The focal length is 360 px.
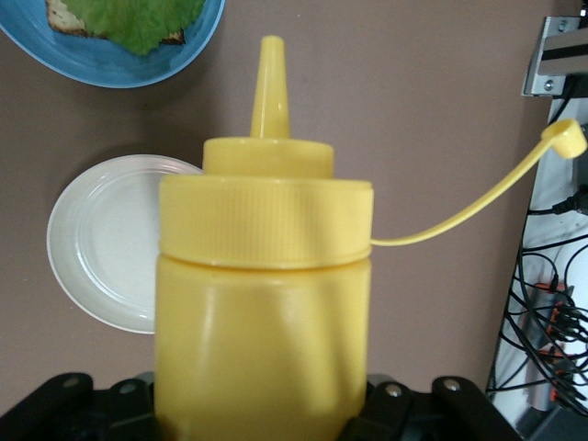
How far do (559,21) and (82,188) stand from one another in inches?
20.43

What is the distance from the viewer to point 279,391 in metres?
0.082

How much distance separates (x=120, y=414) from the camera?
9.7 centimetres

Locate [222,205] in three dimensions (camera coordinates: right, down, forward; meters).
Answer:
(-0.016, -0.004, 0.078)

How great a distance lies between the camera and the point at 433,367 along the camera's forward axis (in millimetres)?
530

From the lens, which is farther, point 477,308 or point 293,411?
point 477,308

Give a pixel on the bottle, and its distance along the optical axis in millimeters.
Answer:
(261,304), 79 millimeters

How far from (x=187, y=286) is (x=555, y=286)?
1.881ft

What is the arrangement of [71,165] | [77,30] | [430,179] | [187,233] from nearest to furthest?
1. [187,233]
2. [77,30]
3. [71,165]
4. [430,179]

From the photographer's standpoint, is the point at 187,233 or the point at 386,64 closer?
the point at 187,233

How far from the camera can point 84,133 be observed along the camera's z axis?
339 mm

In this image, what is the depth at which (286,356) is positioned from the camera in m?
0.082

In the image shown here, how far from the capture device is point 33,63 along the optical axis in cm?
31.4

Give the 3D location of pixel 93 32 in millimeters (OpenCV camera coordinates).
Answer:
(-170, -158, 294)

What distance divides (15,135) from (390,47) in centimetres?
37.6

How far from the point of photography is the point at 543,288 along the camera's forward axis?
19.50 inches

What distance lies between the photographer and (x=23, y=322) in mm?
392

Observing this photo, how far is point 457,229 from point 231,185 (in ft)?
1.446
